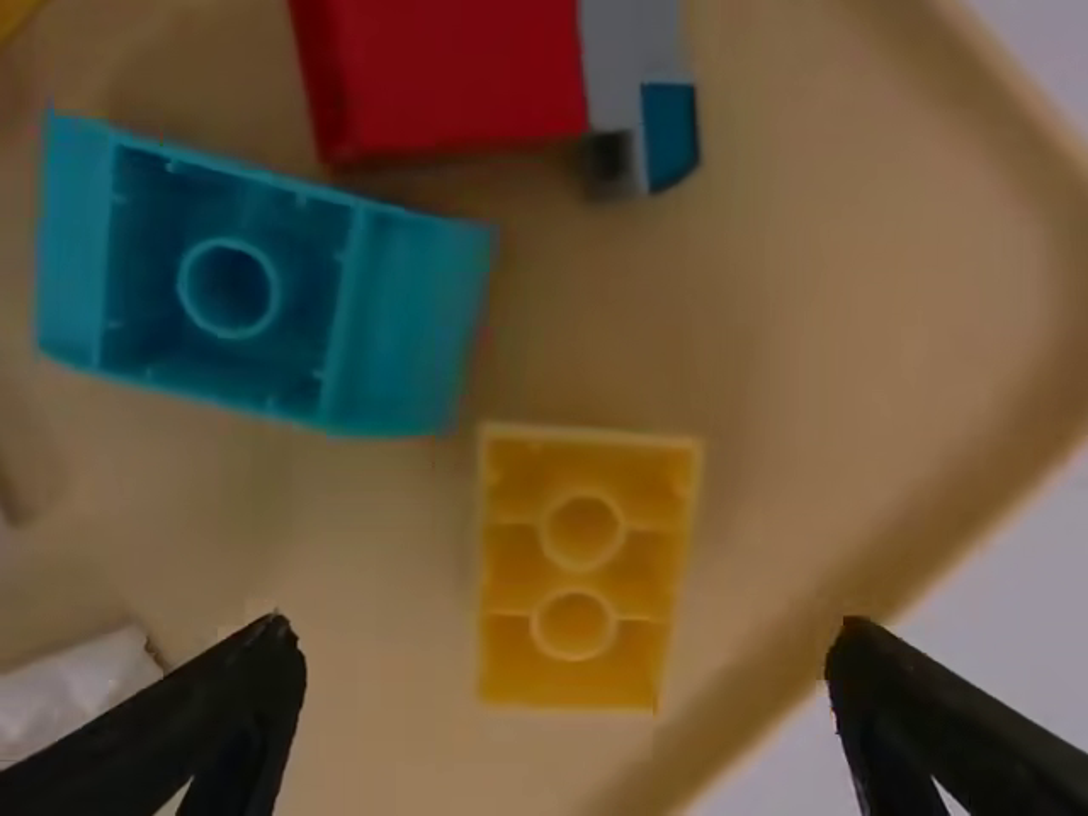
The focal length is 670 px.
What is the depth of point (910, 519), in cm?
12.2
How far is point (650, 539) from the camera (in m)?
0.101
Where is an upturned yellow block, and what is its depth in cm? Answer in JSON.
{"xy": [582, 570], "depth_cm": 10.1}
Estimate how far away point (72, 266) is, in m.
0.090
